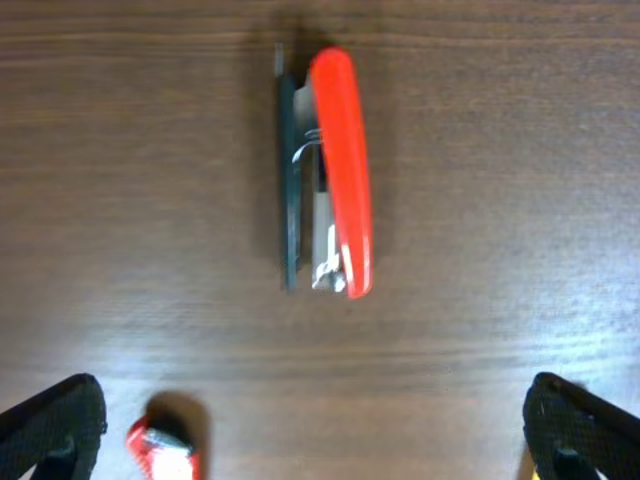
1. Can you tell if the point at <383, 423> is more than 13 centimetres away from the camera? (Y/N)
Y
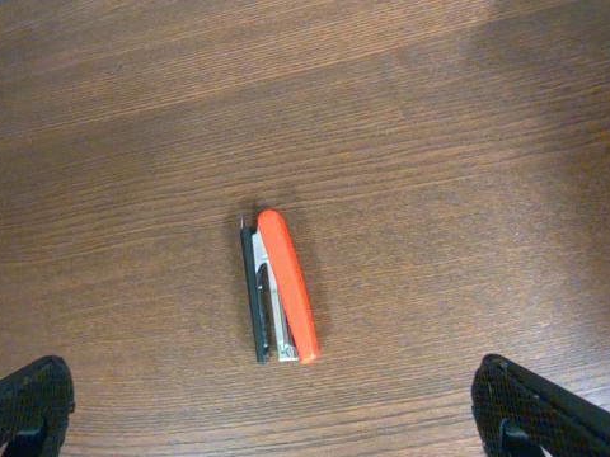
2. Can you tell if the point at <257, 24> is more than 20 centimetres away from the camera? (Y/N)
Y
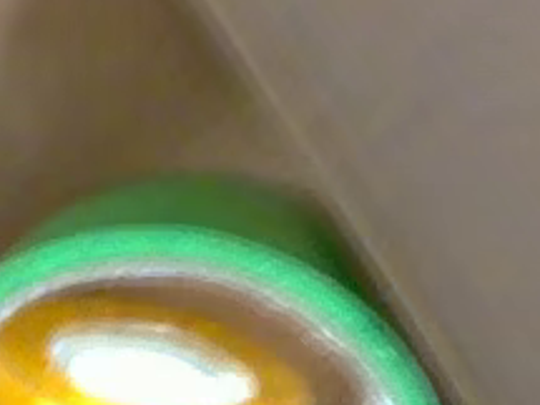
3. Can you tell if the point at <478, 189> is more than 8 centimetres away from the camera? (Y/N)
Y
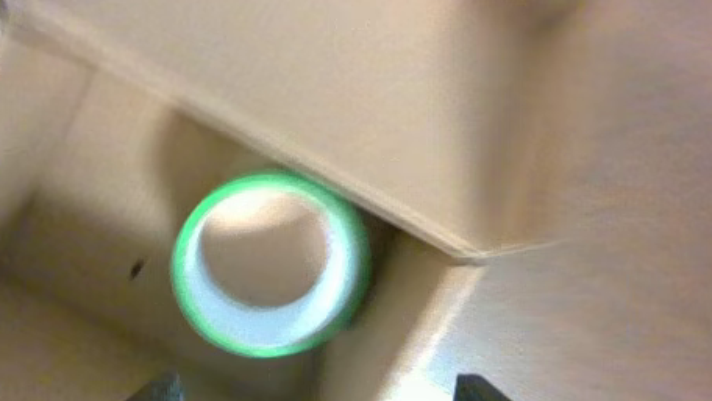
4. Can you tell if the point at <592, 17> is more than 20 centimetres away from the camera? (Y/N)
Y
